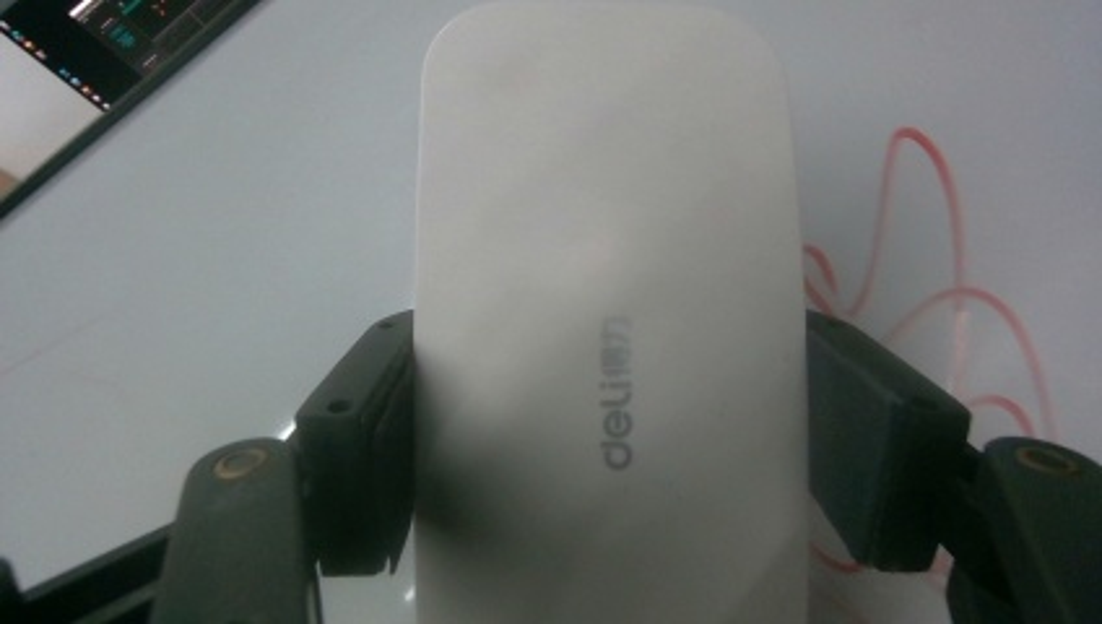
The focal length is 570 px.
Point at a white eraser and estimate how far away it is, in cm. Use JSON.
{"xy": [609, 331], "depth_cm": 8.6}
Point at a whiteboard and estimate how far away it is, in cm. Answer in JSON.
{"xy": [209, 250], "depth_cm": 11.6}
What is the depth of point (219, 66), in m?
0.119
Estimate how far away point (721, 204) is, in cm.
8.8
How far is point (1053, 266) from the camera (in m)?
0.120
